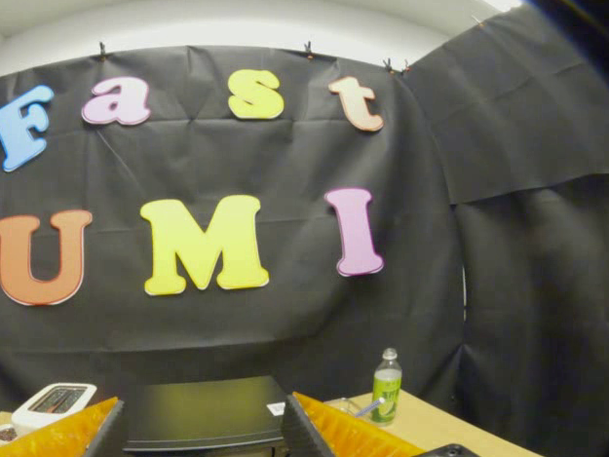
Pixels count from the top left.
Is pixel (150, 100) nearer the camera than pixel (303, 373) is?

No.

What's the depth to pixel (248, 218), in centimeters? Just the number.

92.3

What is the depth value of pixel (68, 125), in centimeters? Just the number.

82.6

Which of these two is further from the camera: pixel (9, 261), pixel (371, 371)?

pixel (371, 371)

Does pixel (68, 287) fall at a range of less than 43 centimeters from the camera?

No.

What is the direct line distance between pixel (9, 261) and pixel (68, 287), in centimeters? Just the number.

22.3

